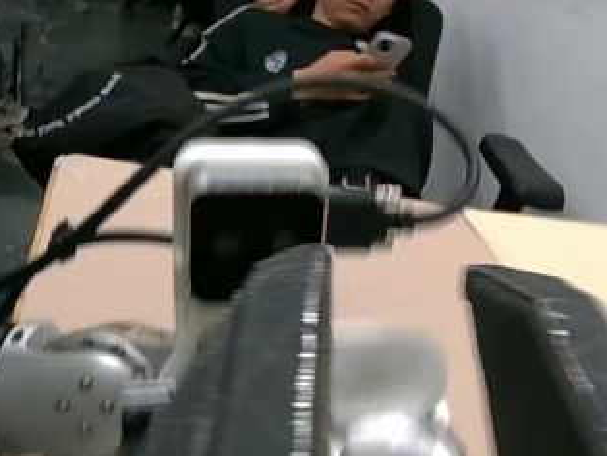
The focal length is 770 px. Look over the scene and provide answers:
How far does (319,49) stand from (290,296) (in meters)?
1.42

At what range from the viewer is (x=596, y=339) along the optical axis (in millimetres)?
72

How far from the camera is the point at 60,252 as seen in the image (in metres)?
0.27

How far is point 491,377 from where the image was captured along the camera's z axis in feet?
0.28

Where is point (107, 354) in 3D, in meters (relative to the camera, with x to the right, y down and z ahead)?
(-0.074, 0.048, 0.294)

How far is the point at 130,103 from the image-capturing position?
1.10 m

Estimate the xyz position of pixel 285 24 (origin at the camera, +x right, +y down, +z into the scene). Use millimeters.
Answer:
(-33, -389, 1458)

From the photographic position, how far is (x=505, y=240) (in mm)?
727

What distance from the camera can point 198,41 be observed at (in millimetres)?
1458

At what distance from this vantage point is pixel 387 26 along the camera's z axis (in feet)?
4.91

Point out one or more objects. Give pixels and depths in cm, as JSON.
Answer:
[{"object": "person", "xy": [302, 39], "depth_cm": 145.1}]

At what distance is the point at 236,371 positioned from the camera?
68 mm

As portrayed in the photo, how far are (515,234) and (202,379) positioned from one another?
711 millimetres
